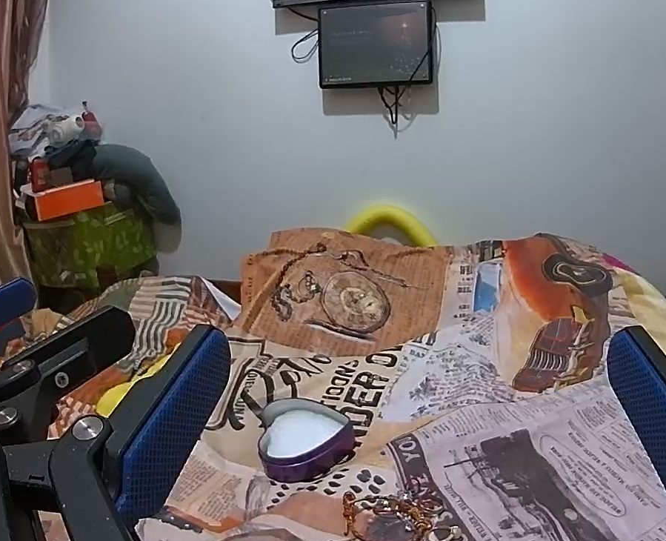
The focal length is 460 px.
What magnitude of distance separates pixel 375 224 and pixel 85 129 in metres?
1.26

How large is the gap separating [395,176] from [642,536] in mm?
1474

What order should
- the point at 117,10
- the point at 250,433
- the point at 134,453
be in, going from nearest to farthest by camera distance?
the point at 134,453 → the point at 250,433 → the point at 117,10

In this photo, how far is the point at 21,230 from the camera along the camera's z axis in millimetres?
1624

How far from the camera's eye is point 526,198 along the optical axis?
1.51 meters

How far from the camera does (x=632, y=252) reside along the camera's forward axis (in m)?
1.47

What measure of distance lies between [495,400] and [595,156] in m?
1.29

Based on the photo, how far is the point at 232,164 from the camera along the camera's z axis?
70.15 inches

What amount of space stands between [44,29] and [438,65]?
2024 mm

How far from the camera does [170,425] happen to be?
0.09m

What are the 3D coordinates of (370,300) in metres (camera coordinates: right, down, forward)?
(0.068, 0.056, 0.852)

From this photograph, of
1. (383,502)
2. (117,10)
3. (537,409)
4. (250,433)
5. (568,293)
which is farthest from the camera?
(117,10)

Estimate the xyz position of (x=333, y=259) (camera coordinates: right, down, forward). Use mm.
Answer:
(0, -21, 898)

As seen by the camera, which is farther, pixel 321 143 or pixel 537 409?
pixel 321 143

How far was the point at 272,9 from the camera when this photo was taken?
4.969ft

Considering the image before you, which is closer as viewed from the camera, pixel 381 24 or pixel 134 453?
pixel 134 453

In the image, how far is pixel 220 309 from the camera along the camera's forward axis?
1.22m

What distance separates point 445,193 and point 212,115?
0.97 m

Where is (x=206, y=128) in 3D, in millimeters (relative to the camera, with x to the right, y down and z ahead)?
(-532, -556, 1758)

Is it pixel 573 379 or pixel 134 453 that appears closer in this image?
pixel 134 453

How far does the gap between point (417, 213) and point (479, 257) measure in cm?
68.0

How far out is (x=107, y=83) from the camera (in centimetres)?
182.3

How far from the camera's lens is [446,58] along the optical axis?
1.41 meters
